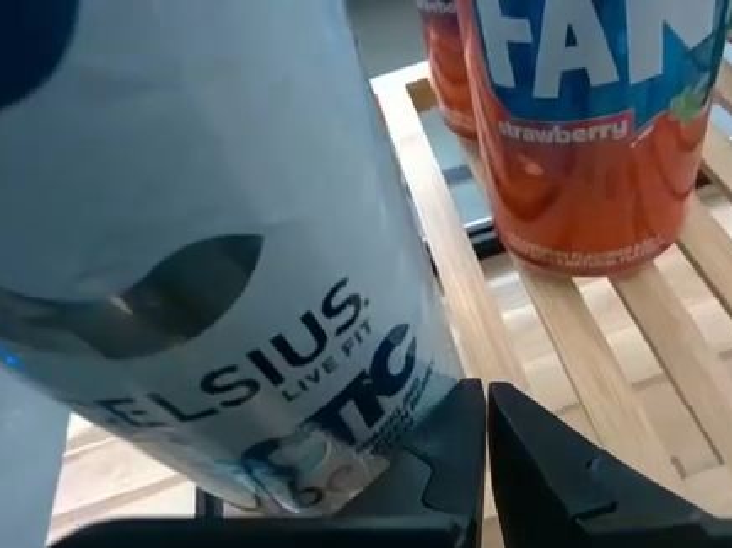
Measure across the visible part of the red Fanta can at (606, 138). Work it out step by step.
True size ≈ 5.9 cm
Opposite edges: (478, 138), (704, 138)
Apparent size = 704 − 478 = 226 px
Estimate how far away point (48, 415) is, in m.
1.558
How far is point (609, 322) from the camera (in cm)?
17.1
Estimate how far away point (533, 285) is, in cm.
18.0
